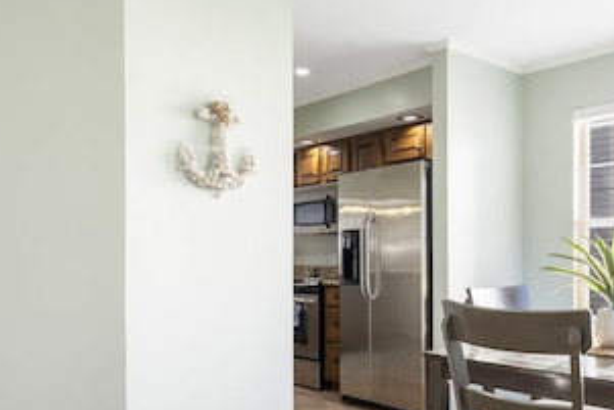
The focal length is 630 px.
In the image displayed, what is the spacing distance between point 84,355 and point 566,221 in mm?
3206

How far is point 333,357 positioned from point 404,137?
1.92 m

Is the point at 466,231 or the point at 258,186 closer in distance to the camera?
the point at 258,186

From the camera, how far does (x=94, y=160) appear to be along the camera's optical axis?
268 cm

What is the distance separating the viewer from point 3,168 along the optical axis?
2698 millimetres

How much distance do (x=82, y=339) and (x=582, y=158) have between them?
11.1 ft

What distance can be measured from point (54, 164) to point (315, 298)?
3045 mm

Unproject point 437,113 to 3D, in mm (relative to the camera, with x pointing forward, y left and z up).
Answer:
(4145, -856, 586)

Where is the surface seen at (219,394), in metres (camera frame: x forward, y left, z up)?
(2.88, 0.40, -0.88)

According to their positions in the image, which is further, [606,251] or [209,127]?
[209,127]

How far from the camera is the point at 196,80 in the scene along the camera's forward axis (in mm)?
2920

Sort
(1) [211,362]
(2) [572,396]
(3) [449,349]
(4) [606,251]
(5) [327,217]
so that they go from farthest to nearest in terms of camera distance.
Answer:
(5) [327,217]
(1) [211,362]
(4) [606,251]
(3) [449,349]
(2) [572,396]

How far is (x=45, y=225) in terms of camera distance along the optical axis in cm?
267

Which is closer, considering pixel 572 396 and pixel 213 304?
pixel 572 396

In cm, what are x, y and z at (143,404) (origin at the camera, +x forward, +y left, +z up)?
(264, 68, -85)

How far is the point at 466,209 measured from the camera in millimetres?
4137

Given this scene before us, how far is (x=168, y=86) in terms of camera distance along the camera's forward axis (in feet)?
9.28

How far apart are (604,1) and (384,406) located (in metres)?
2.99

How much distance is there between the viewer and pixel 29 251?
2663 millimetres

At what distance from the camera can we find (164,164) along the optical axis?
279 centimetres

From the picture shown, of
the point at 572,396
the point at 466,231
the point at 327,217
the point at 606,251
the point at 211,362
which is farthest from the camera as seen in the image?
the point at 327,217

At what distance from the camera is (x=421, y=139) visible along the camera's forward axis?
478 centimetres

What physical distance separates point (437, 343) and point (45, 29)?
2701mm
